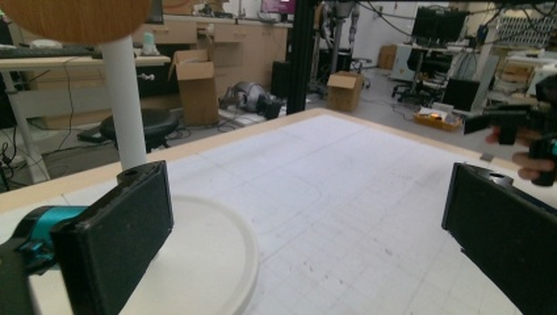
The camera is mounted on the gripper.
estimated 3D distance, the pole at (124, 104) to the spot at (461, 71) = 4292 mm
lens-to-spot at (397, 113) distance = 3309 mm
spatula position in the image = not visible
